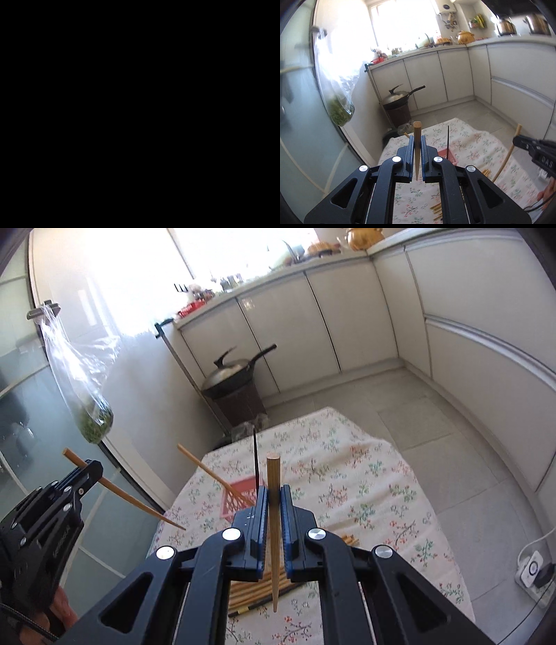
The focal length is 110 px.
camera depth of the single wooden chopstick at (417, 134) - 119 mm.
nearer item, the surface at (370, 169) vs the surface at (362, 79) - The surface at (370, 169).
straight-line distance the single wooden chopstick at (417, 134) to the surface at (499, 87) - 1030 mm.
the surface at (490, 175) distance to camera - 268 mm.
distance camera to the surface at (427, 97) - 1311 mm.
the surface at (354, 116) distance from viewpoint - 640 mm.
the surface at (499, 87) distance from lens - 760 mm.
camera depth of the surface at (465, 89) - 1286 mm.
